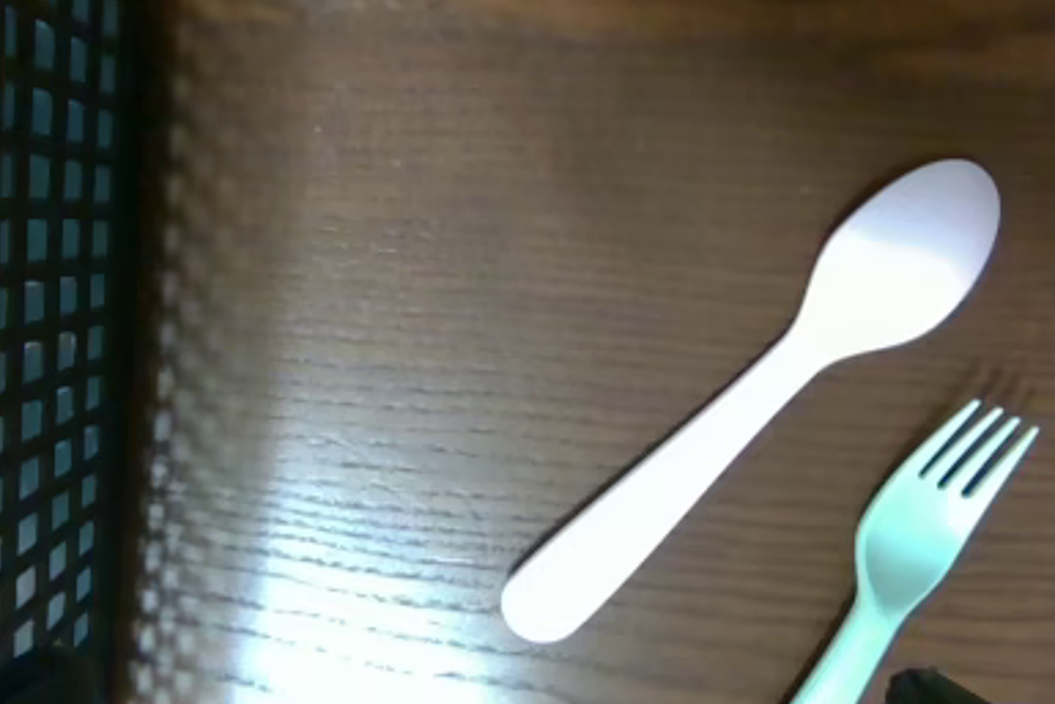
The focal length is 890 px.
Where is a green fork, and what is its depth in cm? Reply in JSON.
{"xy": [941, 488], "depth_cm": 22.2}
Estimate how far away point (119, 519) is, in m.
0.24
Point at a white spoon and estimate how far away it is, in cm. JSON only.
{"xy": [905, 253], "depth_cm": 21.2}
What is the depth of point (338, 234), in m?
0.22
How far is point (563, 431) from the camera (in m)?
0.23
